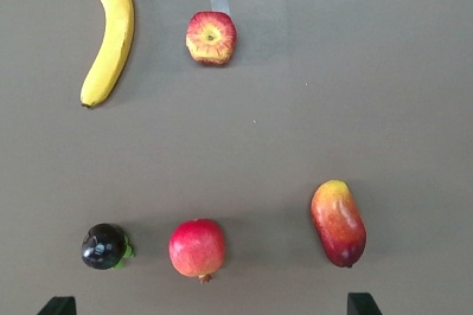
1. Which way would a fan aimed from the red apple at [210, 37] at the banana push the air, right or left as seen by the camera?
left
2. Does a push to the right in the image carry the banana toward or away from the red apple?
toward
